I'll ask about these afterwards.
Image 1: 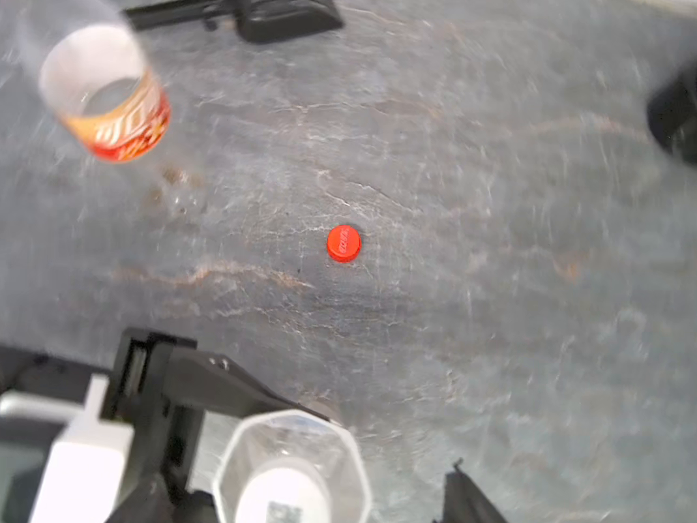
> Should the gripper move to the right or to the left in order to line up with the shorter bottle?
left
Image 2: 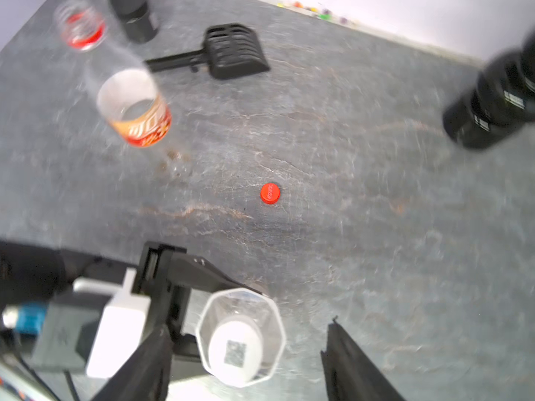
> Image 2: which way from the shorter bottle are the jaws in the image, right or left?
right
